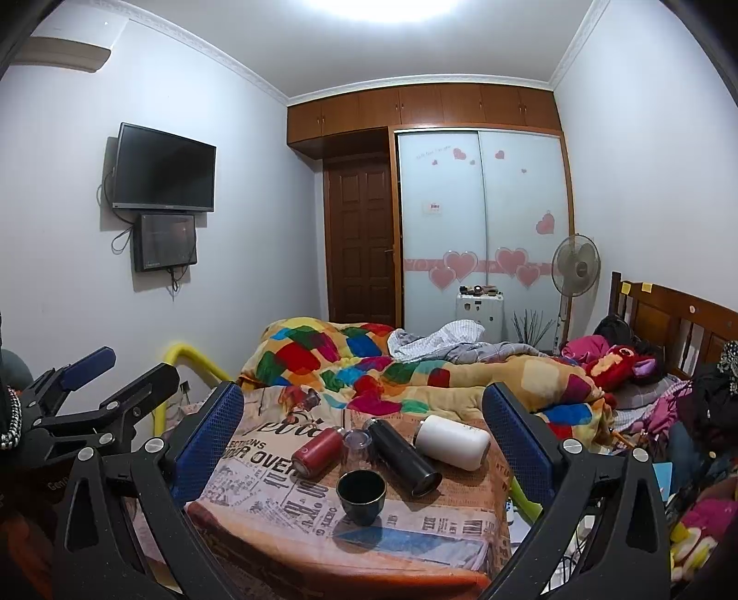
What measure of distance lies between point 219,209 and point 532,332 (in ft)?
8.382

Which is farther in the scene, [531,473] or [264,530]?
[264,530]

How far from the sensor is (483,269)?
215.4cm

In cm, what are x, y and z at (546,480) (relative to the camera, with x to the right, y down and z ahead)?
(6.2, 5.8, 6.6)

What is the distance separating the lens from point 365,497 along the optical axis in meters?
0.377

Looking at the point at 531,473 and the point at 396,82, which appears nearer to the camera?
the point at 531,473

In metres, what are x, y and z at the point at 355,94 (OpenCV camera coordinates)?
(-0.039, -1.930, 2.092)

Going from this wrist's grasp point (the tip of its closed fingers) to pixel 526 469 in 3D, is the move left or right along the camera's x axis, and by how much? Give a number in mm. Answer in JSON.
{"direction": "right", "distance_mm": 60}

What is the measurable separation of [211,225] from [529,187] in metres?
2.398

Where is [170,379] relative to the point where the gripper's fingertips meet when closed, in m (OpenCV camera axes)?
(-0.102, 0.003, -0.005)

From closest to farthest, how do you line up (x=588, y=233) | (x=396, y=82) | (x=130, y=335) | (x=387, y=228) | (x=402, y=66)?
(x=130, y=335) < (x=588, y=233) < (x=402, y=66) < (x=396, y=82) < (x=387, y=228)

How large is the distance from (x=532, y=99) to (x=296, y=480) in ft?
9.562

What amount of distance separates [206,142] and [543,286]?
2.718m

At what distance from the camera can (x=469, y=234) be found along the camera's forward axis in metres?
2.139

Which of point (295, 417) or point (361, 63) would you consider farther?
point (361, 63)

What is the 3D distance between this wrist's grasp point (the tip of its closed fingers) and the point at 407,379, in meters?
0.919

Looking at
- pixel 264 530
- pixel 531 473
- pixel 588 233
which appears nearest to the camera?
pixel 531 473

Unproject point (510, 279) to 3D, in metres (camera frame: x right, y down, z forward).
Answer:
(1.220, -0.211, 2.086)

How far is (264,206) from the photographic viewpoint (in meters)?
2.166

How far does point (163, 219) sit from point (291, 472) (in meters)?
1.351

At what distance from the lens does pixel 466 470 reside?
17.69 inches

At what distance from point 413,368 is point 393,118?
2103 millimetres

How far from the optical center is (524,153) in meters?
1.829

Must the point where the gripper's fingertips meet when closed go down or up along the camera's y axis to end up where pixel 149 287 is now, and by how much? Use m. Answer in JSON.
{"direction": "up", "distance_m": 0.128}

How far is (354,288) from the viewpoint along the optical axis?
3.156 meters

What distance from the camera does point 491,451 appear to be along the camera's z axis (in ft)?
1.642

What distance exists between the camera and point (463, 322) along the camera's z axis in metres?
1.300
